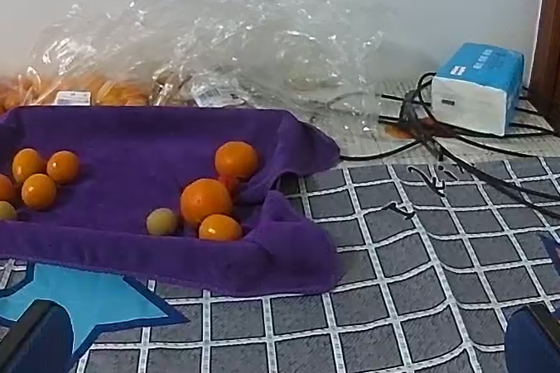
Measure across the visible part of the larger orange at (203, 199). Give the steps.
Actual size ≈ 4.0 cm
Edge pixels: (181, 208), (228, 191)
Apparent size = √((228 − 181)² + (208 − 191)²) = 50 px
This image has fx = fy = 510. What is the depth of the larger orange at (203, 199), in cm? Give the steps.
Depth = focal length × actual size / apparent size = 510 × 4.0 / 50 = 40.8 cm
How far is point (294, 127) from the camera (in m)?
0.50
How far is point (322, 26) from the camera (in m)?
0.57
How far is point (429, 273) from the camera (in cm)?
35.5
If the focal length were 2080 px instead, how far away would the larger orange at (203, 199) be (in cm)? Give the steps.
Depth = focal length × actual size / apparent size = 2080 × 4.0 / 50 = 166.4 cm
